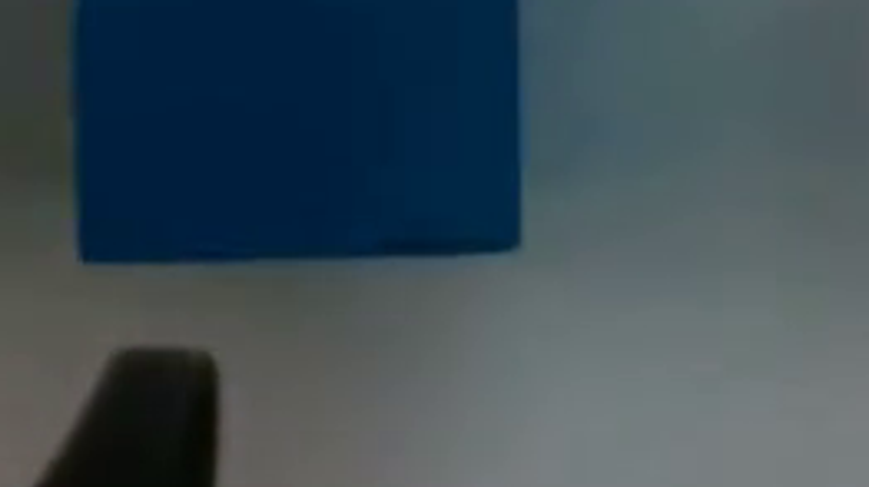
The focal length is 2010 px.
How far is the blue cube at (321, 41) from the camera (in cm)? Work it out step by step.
Physical size ≈ 4.9 cm
Opposite edges: (75, 47), (519, 38)
Size in the image = sqrt((519 - 75)^2 + (47 - 38)^2) = 444 px
Depth = focal length * physical size / size in the image = 2010 * 4.9 / 444 = 22.2 cm
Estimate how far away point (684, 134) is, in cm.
27.3
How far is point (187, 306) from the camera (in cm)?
27.4
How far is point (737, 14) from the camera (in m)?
0.27
